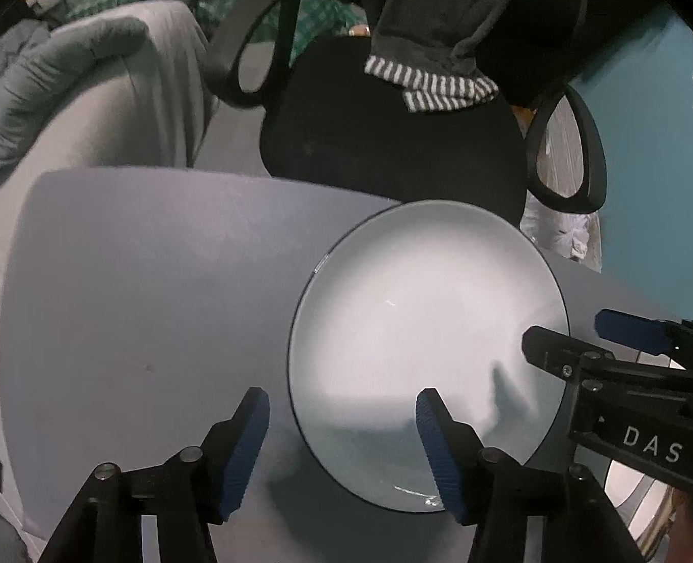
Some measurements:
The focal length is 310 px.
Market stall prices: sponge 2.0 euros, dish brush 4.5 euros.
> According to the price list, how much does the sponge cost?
2.0 euros
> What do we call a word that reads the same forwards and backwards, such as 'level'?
A word that reads the same in both directions is called a palindrome.
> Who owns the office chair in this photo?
The photo can't show who owns the chair, so I can't tell.
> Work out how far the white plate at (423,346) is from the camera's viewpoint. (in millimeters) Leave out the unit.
179
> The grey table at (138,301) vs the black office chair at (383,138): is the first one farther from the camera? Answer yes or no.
no
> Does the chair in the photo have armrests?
Yes, it does.
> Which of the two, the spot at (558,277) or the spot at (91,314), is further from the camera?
spot at (558,277)
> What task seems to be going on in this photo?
Robot grippers seem to be handling or moving a round white dish on a table.
